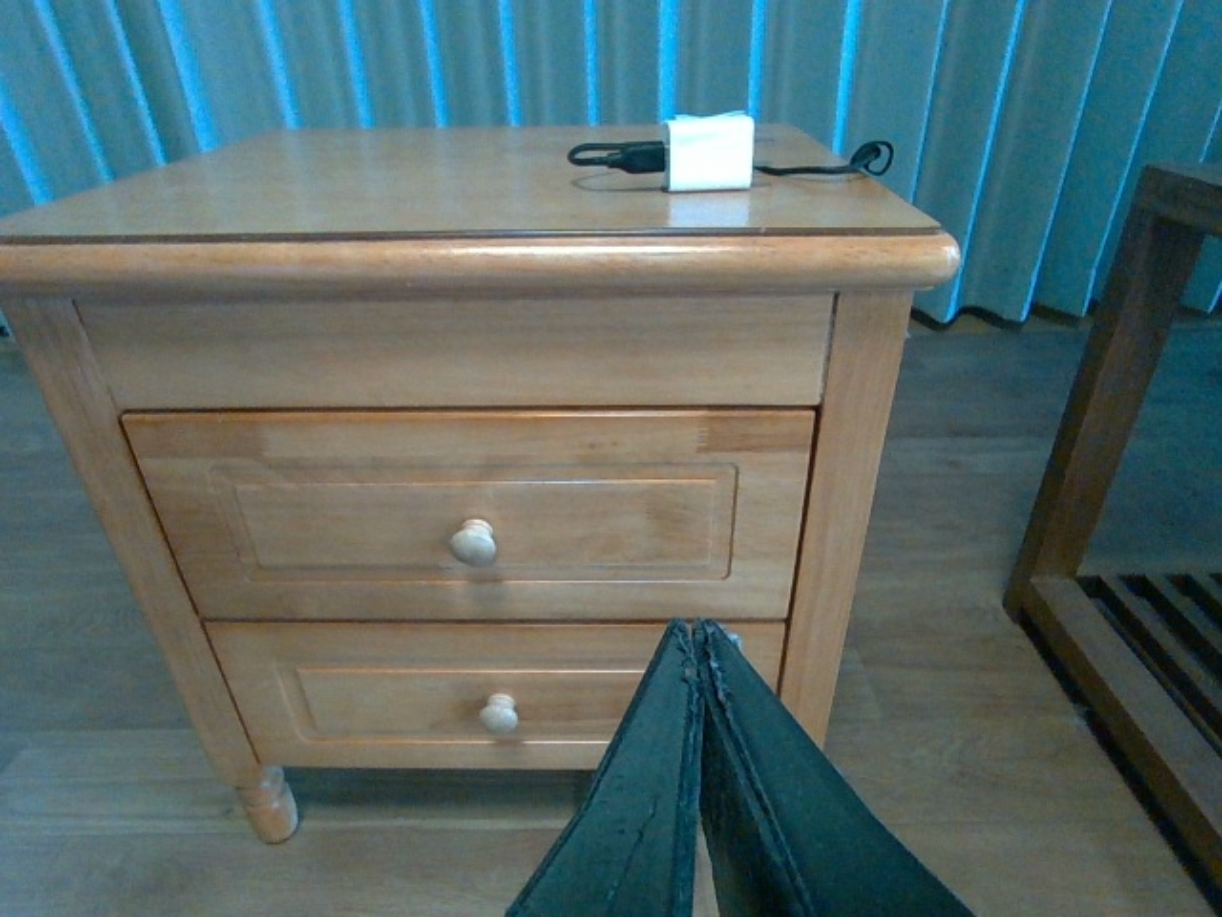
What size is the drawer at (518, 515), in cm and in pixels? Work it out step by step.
Actual size ≈ 36.2 cm
Endpoints: (161, 517), (801, 514)
Size in pixels = sqrt((801 - 161)^2 + (517 - 514)^2) = 640 px
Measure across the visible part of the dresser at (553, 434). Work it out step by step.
Actual size ≈ 44.5 cm
Endpoints: (101, 519), (896, 370)
Size in pixels = sqrt((896 - 101)^2 + (519 - 370)^2) = 809 px
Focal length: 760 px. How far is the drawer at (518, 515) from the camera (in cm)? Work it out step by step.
Distance from the camera = focal length * actual size / size in pixels = 760 * 36.2 / 640 = 43.0 cm
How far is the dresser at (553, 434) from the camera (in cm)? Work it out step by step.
Distance from the camera = focal length * actual size / size in pixels = 760 * 44.5 / 809 = 41.8 cm
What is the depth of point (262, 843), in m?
0.621
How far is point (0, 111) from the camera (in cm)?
123.7
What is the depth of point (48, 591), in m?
0.892
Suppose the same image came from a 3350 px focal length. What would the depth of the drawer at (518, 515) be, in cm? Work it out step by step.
Distance from the camera = focal length * actual size / size in pixels = 3350 * 36.2 / 640 = 189.5 cm
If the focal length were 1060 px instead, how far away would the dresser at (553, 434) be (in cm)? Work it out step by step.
Distance from the camera = focal length * actual size / size in pixels = 1060 * 44.5 / 809 = 58.3 cm
